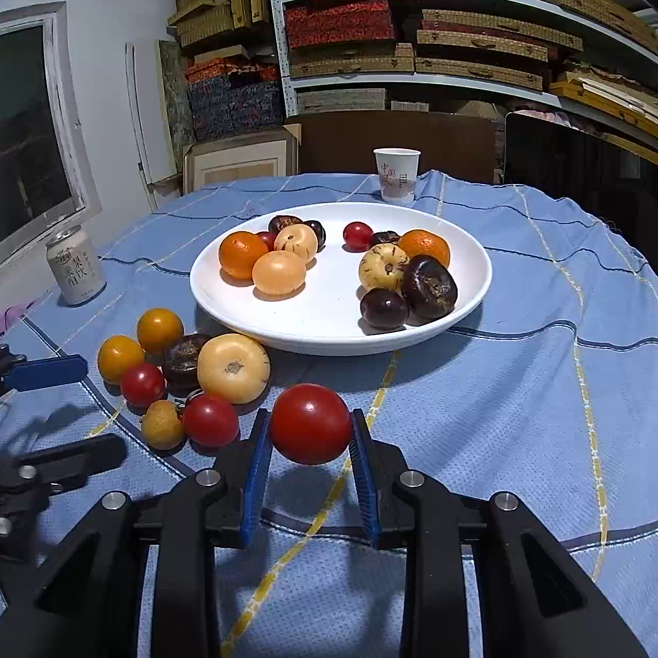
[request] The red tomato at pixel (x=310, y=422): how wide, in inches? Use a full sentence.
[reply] A grasp on the red tomato at pixel (x=310, y=422) requires a jaw opening of about 1.1 inches.
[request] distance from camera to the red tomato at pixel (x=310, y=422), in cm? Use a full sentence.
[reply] The z-distance from the camera to the red tomato at pixel (x=310, y=422) is 10.4 centimeters.
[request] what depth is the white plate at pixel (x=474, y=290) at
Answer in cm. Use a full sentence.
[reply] Relative to the camera, the white plate at pixel (x=474, y=290) sits at a depth of 20.4 centimeters.
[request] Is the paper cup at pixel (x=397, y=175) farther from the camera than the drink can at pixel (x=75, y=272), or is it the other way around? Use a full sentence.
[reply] Of the paper cup at pixel (x=397, y=175) and the drink can at pixel (x=75, y=272), the one with the larger depth is the paper cup.
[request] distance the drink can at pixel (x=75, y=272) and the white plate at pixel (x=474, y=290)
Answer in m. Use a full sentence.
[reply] Going straight from the drink can at pixel (x=75, y=272) to the white plate at pixel (x=474, y=290) covers 0.413 meters.
